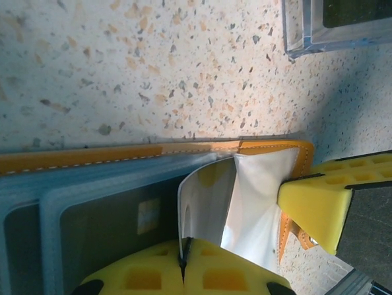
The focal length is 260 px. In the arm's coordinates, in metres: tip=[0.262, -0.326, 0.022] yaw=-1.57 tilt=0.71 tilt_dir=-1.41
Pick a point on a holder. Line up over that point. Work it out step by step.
Holder: pixel (35, 165)
Spot straight below the gripper: (163, 235)
Error right in the picture ≈ -0.038 m
Error up in the picture ≈ 0.040 m
Picture right, in the arm's axes = (cos(yaw), sin(yaw)) = (cos(-1.57), sin(-1.57)) = (0.001, -1.000)
Picture up, in the arm's axes = (-sin(yaw), cos(yaw)) = (1.000, 0.001)
Move = error right · picture right + error up · picture up = -0.038 · (0.001, -1.000) + 0.040 · (1.000, 0.001) = (0.040, 0.038) m
Goal = tip + move = (0.262, -0.326) + (0.040, 0.038) = (0.302, -0.288) m
Distance to move = √(0.040² + 0.038²) = 0.055 m
Lined up before the move (within 0.02 m)? 0.055 ≥ 0.02, so no
